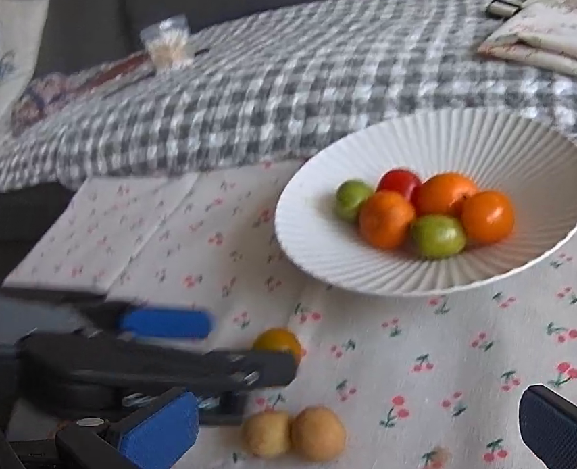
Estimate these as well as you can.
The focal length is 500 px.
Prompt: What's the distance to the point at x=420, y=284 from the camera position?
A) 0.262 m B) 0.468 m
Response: A)

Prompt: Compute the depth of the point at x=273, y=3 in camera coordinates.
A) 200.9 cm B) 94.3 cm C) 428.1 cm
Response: B)

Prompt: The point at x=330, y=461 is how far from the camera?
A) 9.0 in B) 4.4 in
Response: A)

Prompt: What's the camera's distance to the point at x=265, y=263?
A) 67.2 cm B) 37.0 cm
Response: B)

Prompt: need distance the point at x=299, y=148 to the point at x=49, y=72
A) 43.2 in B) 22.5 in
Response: A)

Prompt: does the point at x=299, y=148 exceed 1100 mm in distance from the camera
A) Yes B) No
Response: B)

